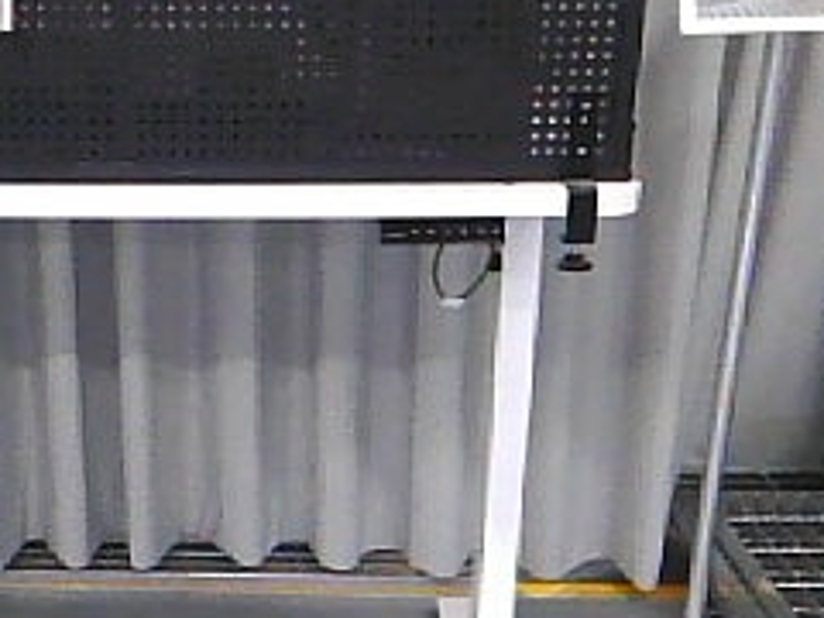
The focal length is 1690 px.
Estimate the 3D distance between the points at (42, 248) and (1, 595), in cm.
55.7
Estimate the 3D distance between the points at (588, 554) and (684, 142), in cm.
66.4
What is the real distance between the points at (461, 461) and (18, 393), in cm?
68.4
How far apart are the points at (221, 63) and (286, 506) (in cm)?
109.1
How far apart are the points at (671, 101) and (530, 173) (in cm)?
81.8
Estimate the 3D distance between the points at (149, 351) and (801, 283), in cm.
99.7
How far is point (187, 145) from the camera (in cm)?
163.2
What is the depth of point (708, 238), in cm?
242.4
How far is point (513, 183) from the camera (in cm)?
166.0
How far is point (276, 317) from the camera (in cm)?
253.8
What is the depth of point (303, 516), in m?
2.672
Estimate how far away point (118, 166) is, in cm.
169.4
